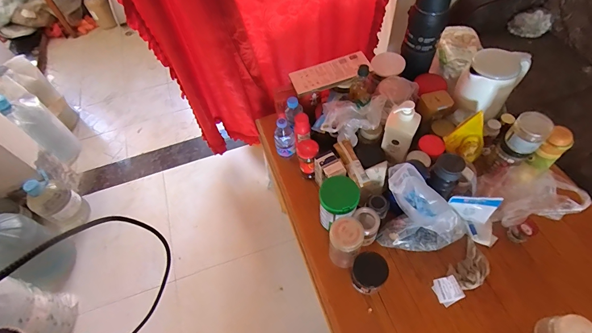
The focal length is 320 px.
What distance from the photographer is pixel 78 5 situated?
2205 mm

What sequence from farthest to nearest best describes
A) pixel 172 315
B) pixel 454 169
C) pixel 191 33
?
pixel 172 315, pixel 191 33, pixel 454 169

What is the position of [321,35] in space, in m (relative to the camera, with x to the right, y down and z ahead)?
(0.104, -0.538, 1.310)

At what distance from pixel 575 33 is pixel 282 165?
1.44 metres

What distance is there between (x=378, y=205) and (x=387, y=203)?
2.5cm

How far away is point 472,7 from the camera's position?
4.646ft

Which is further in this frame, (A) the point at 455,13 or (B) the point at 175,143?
(B) the point at 175,143

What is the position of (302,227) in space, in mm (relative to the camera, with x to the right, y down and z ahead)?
(21, 192, 1013)

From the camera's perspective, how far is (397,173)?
28.15 inches

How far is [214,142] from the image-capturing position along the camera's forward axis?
1.59m

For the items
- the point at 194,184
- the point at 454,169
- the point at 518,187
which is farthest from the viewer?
the point at 194,184

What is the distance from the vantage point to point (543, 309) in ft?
2.57

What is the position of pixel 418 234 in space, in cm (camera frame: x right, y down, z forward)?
(31.9, 17.8, 83.0)

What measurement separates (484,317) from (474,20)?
1.29 m

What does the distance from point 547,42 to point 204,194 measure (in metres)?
1.76

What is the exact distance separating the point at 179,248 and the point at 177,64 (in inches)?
31.74

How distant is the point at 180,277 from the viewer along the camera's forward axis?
1369 millimetres

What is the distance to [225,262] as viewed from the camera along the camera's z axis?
1407mm

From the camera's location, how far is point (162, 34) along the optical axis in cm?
115.7

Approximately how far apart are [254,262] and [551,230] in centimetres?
105.7

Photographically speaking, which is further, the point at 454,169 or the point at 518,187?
the point at 518,187

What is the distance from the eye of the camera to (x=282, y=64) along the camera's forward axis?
1.36m

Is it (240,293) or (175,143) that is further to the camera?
(175,143)
